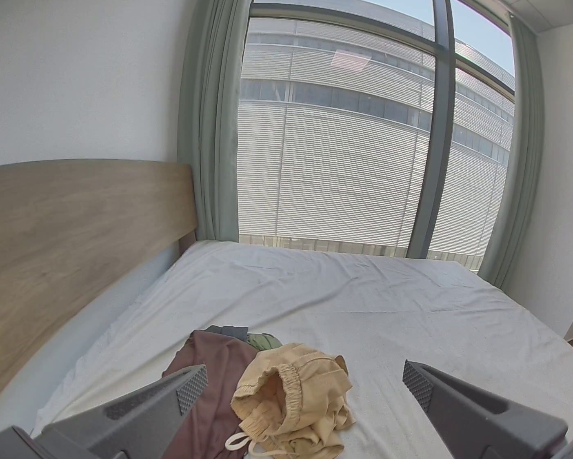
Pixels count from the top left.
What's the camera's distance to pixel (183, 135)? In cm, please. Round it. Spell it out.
one hundred sixteen centimetres
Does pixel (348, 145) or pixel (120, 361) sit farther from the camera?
pixel (348, 145)
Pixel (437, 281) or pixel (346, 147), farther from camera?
pixel (346, 147)
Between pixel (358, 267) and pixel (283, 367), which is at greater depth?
pixel (358, 267)
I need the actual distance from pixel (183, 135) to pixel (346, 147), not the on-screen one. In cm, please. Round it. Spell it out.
one hundred two centimetres
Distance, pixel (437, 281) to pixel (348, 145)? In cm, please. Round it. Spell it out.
one hundred three centimetres
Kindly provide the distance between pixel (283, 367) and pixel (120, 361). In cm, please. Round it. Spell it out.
forty-three centimetres
